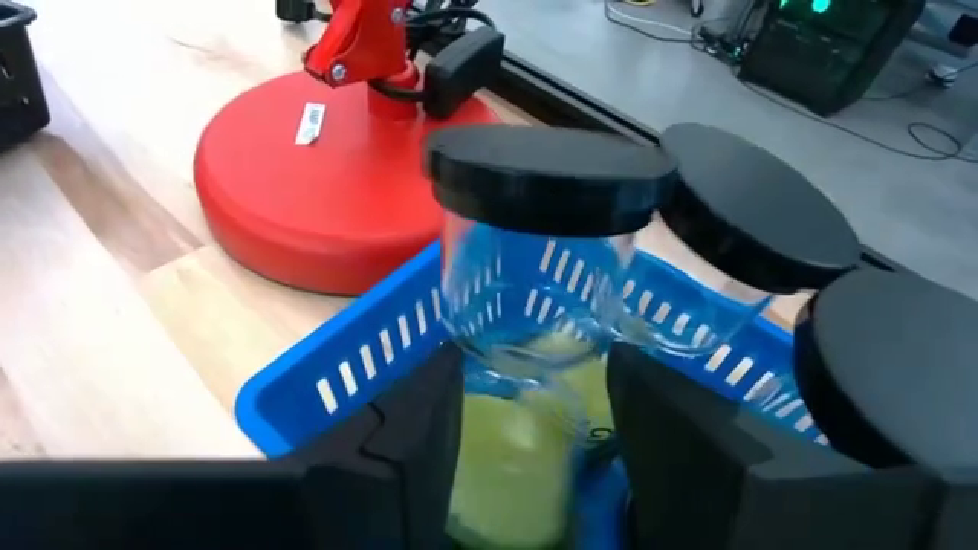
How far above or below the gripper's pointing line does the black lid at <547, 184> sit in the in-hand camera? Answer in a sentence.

Aligning the fingers with the black lid at <547, 184>, as seen in the wrist camera, takes a vertical move of 42 mm up.

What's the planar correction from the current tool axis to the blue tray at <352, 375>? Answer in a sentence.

In the plane perpendicular to the gripper's axis, the tool must move to align with the blue tray at <352, 375> by 46 mm left and 14 mm down.

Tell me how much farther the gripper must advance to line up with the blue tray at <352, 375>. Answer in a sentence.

In the gripper's forward direction, the gap from the tips to the blue tray at <352, 375> measures 17 mm.

